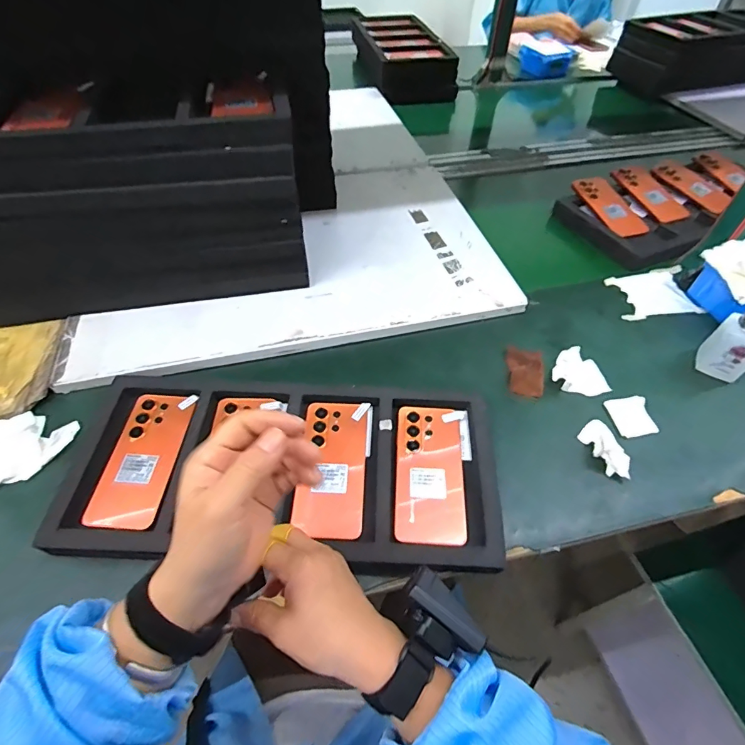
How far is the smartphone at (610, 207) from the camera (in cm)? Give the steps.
Edges: (582, 178), (635, 236)
Actual span parallel to the image plane: about 15.9 cm
Span in the image = sqrt((635 - 582)^2 + (236 - 178)^2) = 79 px
Focal length: about 440 px
Distance = focal length * actual span / span in the image = 440 * 15.9 / 79 = 88.6 cm
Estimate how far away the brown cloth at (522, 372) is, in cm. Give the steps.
Edges: (524, 350), (524, 397)
Actual span parallel to the image plane: about 6.9 cm
Span in the image = 397 - 350 = 47 px
Distance = focal length * actual span / span in the image = 440 * 6.9 / 47 = 64.6 cm
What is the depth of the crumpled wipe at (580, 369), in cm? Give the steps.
Edges: (562, 350), (605, 393)
Actual span parallel to the image plane: about 8.7 cm
Span in the image = sqrt((605 - 562)^2 + (393 - 350)^2) = 61 px
Distance = focal length * actual span / span in the image = 440 * 8.7 / 61 = 62.8 cm
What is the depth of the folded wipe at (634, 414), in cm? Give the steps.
Edges: (603, 402), (658, 432)
Actual span parallel to the image plane: about 8.4 cm
Span in the image = sqrt((658 - 603)^2 + (432 - 402)^2) = 63 px
Distance = focal length * actual span / span in the image = 440 * 8.4 / 63 = 58.7 cm
